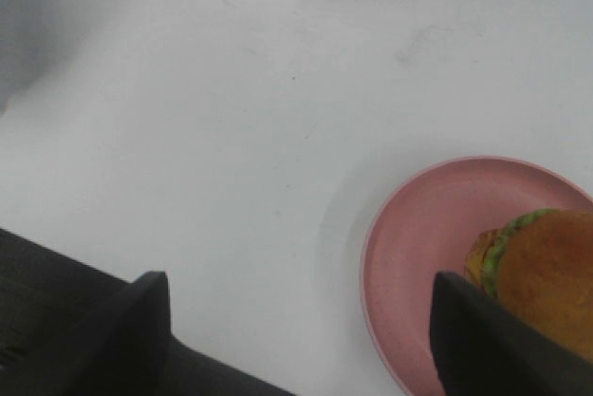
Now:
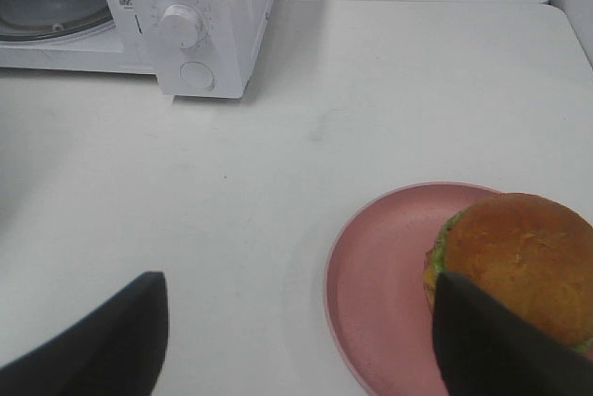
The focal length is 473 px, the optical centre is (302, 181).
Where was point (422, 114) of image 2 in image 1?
[529, 62]
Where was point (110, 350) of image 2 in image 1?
on the gripper
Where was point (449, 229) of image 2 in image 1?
[517, 228]
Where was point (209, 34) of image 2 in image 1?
out of view
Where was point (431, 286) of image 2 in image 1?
[474, 277]
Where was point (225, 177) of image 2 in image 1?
[294, 77]
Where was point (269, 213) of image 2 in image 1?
[330, 134]
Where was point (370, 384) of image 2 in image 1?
[382, 341]
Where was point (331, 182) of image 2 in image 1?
[404, 117]
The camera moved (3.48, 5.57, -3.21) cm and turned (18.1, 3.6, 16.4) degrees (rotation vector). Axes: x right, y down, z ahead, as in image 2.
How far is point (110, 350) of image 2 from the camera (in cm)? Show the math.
Same point in image 1: it moves with the camera, so can't triangulate
Depth: about 8.5 cm
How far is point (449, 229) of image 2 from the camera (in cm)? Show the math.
Same point in image 1: (517, 228)
Lens distortion: small
Without the rotation = (517, 228) rotated by (-18.1, -3.6, -16.4) degrees = (521, 320)
Shift in y = 320 - 229 = 91 px
Pixels from centre = 320 - 181 = 139 px
Depth = (focal length * move down - pixels from centre * move ahead) / shift = (473 * 5.57 - 139 * (-3.21)) / 91 = (2634.61 - (-446.19)) / 91 = 3080.8 / 91 = 33.9 cm
